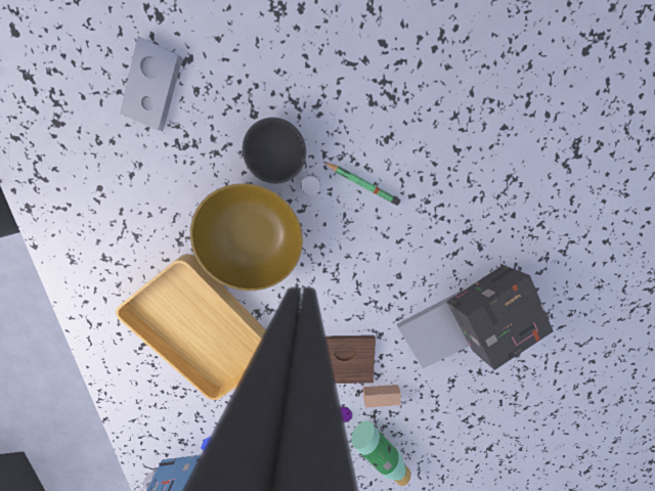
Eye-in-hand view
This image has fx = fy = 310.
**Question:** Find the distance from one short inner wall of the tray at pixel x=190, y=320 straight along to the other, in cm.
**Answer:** 18

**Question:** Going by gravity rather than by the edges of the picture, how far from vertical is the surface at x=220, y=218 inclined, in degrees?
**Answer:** 50

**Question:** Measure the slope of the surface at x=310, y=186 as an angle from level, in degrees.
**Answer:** 0

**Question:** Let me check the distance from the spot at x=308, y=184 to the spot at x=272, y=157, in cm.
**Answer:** 6

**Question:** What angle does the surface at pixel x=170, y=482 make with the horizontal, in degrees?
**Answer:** 90

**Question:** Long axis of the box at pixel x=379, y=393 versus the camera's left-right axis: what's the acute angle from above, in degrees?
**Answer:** 3

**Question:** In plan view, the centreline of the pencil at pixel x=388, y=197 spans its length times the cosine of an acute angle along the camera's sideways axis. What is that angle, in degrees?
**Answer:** 28

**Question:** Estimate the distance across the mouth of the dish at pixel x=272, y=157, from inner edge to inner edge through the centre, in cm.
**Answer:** 7

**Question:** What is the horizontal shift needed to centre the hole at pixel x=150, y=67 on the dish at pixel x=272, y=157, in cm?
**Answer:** 16

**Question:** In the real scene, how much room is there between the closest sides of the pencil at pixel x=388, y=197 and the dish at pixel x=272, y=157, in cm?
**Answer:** 2

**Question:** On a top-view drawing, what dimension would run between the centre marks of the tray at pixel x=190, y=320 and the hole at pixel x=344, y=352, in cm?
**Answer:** 21

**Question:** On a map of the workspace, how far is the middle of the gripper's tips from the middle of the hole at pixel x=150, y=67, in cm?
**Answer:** 22

